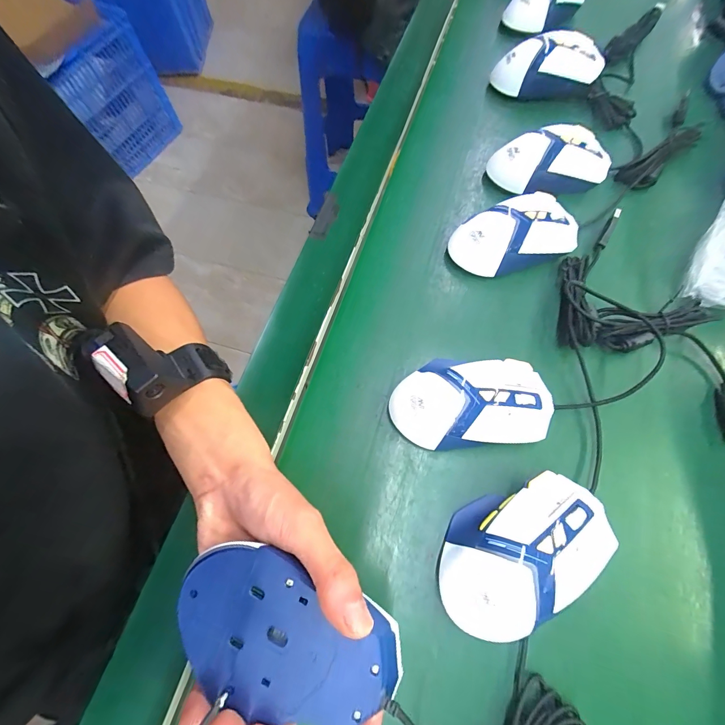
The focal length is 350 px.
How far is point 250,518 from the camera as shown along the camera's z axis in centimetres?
20.3

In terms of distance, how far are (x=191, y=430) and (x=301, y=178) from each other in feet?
4.780

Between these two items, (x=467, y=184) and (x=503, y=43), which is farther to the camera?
(x=503, y=43)

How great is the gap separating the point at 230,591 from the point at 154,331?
197 millimetres

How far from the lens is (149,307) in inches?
11.35

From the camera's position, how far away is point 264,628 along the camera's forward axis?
0.573ft

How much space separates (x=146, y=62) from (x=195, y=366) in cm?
219.4

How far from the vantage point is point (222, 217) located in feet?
4.812

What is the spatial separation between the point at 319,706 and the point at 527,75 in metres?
0.638

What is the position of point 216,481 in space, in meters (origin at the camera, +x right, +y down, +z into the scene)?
(-0.096, 0.078, 0.227)

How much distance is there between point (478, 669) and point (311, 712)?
0.123m

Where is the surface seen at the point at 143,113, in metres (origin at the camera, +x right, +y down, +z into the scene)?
(-1.110, -1.259, 1.750)

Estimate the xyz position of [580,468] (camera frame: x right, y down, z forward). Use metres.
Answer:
(0.177, 0.086, 0.281)

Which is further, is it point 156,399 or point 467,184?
point 467,184

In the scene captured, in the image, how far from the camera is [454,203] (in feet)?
1.236

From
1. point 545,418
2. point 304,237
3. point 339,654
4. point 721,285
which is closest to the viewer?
point 339,654

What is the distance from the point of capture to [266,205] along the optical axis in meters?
1.459

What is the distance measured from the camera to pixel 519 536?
0.214m

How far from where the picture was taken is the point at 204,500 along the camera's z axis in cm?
22.4

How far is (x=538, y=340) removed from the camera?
0.321 meters

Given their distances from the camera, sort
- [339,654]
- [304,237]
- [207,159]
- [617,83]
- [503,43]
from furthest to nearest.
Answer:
[207,159]
[304,237]
[503,43]
[617,83]
[339,654]

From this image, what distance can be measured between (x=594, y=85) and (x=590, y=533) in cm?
52.6

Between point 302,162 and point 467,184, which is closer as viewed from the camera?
point 467,184
